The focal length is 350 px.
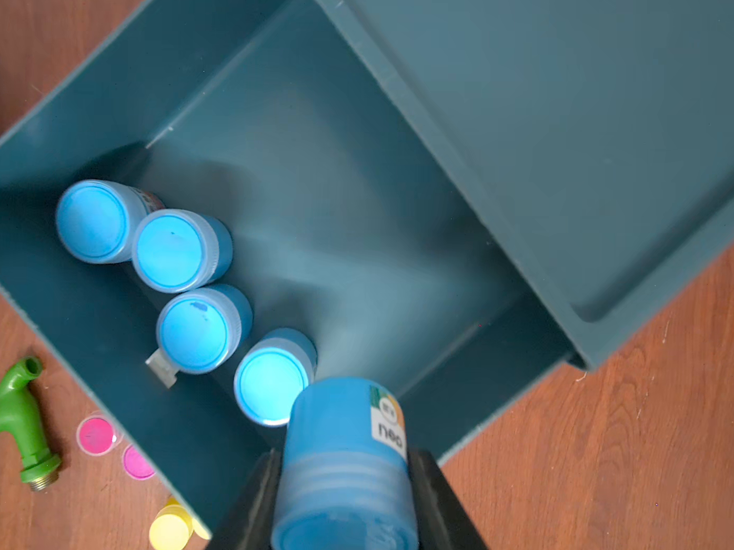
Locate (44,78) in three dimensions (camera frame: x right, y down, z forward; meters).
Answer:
(-0.282, -0.160, 0.291)

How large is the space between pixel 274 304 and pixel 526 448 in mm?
290

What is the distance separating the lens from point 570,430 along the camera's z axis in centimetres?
36.0

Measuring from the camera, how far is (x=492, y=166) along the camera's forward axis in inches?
4.61

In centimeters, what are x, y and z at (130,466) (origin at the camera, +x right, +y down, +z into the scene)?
(-19.9, 15.0, 28.6)

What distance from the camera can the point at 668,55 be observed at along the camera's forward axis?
0.123m

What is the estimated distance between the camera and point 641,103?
12.2 centimetres

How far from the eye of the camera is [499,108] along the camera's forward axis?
11.7cm

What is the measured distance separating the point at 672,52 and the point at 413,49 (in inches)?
3.40

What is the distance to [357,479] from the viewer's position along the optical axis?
0.071 meters

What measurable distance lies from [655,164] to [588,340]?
0.059 metres

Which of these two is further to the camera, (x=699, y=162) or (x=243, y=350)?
(x=243, y=350)

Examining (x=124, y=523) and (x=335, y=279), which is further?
(x=124, y=523)

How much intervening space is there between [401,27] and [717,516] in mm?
537

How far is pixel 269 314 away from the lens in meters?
0.219

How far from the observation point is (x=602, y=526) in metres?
0.370

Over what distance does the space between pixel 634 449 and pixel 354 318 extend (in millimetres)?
338

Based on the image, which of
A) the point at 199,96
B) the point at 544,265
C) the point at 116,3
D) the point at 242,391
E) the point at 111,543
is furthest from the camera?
the point at 111,543

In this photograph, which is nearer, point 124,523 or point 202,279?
point 202,279

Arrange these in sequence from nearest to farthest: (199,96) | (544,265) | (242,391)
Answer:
(544,265), (242,391), (199,96)

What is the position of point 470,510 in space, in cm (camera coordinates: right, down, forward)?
(10.0, 21.4, 35.3)

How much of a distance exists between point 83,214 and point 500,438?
14.60 inches

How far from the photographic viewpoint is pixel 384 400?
0.090 metres
